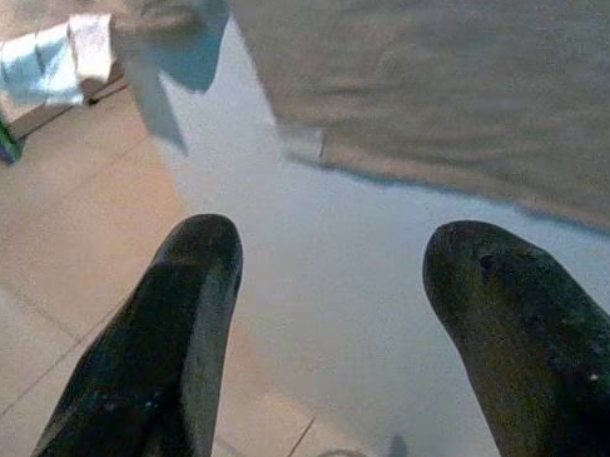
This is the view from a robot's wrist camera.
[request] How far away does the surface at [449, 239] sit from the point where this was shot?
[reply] 3.7 inches
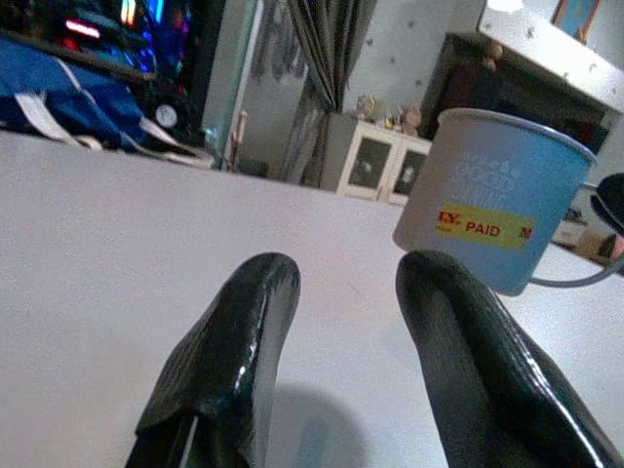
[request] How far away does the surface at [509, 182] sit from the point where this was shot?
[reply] 7.0 inches
